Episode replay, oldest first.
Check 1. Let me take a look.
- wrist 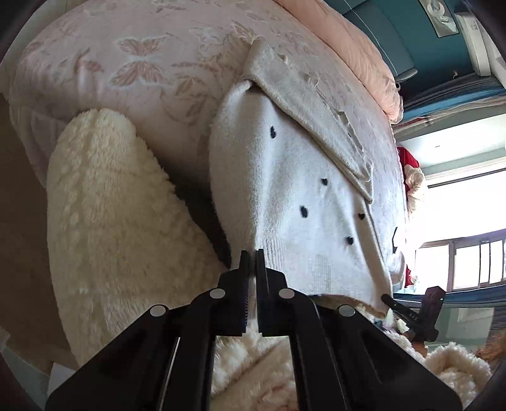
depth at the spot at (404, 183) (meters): 1.640
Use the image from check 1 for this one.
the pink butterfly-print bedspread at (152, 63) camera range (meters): 0.191
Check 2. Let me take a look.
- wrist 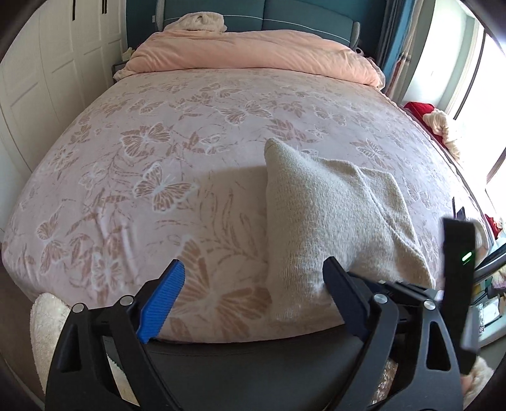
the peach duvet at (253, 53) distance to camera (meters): 0.777
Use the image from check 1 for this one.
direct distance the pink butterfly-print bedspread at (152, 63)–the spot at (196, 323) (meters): 0.299
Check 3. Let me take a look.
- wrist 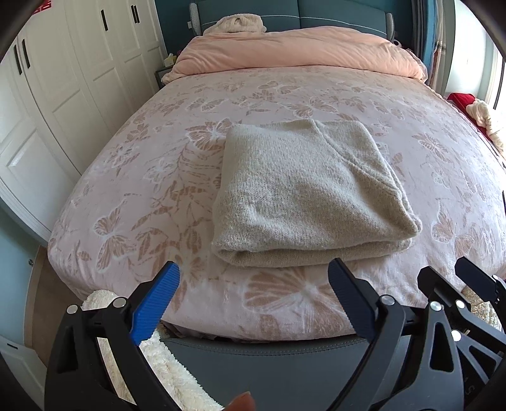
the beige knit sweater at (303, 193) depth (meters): 0.205
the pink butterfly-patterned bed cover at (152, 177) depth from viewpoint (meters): 0.342
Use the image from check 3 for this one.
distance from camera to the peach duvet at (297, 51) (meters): 0.740
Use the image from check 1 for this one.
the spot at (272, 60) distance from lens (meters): 0.324
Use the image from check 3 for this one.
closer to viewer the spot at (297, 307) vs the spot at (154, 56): spot at (297, 307)
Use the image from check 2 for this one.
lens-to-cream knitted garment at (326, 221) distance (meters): 0.213
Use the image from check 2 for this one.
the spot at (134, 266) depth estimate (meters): 0.216
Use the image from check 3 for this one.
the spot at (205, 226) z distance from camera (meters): 0.263
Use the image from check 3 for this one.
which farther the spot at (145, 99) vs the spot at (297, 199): spot at (145, 99)
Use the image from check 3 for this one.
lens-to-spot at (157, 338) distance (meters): 0.191
